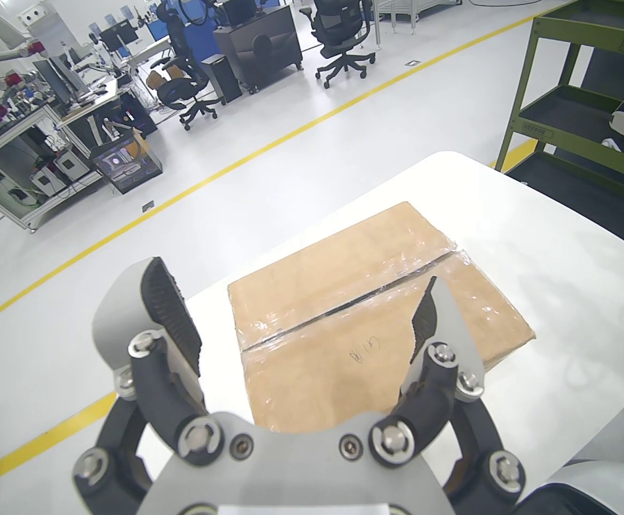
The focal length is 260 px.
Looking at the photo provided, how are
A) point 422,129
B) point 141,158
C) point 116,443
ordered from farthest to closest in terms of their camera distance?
point 141,158
point 422,129
point 116,443

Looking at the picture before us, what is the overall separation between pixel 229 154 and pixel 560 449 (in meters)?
2.668

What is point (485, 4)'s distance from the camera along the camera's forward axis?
11.078ft

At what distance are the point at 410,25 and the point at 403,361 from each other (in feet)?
15.240

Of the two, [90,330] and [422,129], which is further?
[422,129]

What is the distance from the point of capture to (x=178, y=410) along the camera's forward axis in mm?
64

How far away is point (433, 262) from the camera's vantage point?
0.340m

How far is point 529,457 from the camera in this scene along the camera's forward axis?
0.302 meters

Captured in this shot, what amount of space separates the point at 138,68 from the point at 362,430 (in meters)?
5.696

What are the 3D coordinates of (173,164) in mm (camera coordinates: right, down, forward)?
(-1427, -962, 2577)

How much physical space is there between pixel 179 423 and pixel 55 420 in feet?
5.982

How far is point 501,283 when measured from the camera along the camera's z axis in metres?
0.461

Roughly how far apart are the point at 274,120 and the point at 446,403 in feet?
9.675

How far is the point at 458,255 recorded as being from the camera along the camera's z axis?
0.338 metres

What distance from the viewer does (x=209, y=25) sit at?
2918 mm

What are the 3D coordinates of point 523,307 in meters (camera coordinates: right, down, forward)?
(0.357, 0.084, 0.431)

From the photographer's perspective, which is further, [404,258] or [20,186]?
[20,186]

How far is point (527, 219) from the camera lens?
1.681 feet

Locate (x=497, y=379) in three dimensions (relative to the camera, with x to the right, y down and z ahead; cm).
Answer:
(27.9, 18.3, 37.7)

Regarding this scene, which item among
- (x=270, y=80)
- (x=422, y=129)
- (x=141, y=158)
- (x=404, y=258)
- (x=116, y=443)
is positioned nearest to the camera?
(x=116, y=443)

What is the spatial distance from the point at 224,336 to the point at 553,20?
1.246 metres

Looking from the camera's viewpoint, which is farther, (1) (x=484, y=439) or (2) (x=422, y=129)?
(2) (x=422, y=129)

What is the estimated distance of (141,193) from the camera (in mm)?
2357
